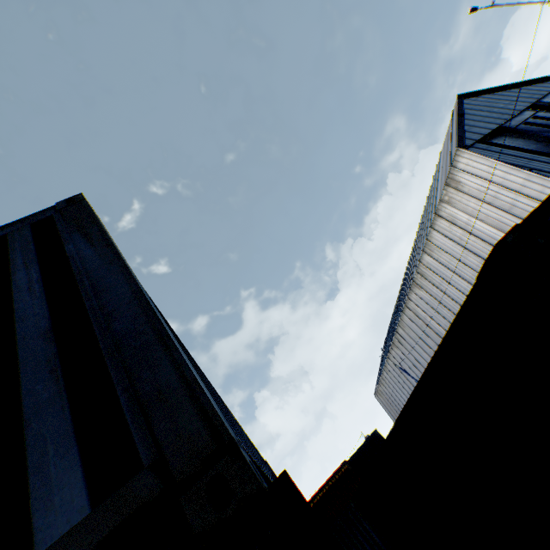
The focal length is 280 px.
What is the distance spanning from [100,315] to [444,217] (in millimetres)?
27476

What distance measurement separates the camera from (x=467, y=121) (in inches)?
947

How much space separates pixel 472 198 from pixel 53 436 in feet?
85.3

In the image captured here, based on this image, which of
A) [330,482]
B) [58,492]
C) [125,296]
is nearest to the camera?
[58,492]

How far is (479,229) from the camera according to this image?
69.6ft

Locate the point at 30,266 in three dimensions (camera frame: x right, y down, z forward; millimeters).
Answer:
(-1753, -59, 1972)

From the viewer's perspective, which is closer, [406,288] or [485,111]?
[485,111]

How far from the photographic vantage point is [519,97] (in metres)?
26.4

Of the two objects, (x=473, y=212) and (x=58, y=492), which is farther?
(x=473, y=212)

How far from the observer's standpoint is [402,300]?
123ft

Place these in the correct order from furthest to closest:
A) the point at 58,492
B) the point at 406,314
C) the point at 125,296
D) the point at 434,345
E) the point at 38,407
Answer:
the point at 406,314 → the point at 434,345 → the point at 125,296 → the point at 38,407 → the point at 58,492

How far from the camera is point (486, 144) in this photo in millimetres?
20656

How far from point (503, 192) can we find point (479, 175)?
79.7 inches

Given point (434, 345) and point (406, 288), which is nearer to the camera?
point (434, 345)

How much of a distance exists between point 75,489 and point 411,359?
4221 centimetres

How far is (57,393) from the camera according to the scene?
1252mm

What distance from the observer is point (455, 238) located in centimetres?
2342

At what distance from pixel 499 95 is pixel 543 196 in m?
17.9

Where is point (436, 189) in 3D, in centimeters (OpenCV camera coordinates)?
(1579, -838, 2695)

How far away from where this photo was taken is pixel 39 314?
162 cm

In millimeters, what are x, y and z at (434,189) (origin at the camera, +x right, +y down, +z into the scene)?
(17092, -9168, 29484)

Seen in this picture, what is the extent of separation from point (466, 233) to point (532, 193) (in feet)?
17.9

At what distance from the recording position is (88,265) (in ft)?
6.14
